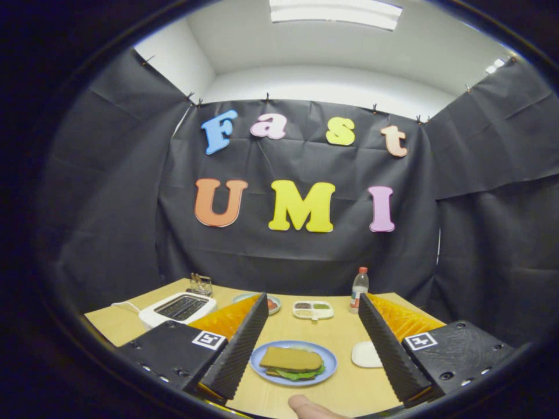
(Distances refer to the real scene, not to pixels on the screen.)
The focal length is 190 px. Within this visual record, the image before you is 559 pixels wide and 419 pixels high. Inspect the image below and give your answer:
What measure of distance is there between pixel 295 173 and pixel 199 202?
2.023ft

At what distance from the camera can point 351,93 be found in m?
1.137

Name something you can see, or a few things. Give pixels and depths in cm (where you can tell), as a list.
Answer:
- white toaster (177, 308)
- table (328, 331): 48.2 cm
- bottle (359, 289)
- small white tray (365, 354)
- bread slice (291, 358)
- blue plate (262, 365)

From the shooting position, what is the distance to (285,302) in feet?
2.462

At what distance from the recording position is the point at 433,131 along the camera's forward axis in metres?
0.919

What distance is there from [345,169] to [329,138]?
10.29 inches

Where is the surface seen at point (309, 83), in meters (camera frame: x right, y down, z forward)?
(0.165, -1.191, 1.188)

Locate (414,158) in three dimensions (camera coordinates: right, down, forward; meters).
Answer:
(0.896, -0.419, 0.993)

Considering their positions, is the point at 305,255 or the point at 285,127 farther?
the point at 285,127

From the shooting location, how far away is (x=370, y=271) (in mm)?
945

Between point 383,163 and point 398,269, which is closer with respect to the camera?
point 398,269

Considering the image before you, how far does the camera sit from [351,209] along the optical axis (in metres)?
1.017

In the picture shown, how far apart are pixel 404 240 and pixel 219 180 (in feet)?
3.982

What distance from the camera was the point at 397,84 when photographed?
3.606 ft

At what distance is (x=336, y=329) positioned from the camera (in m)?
0.495

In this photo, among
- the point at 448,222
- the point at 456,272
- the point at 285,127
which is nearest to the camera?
the point at 456,272

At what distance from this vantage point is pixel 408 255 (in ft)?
2.968

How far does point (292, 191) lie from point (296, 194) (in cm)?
3.1
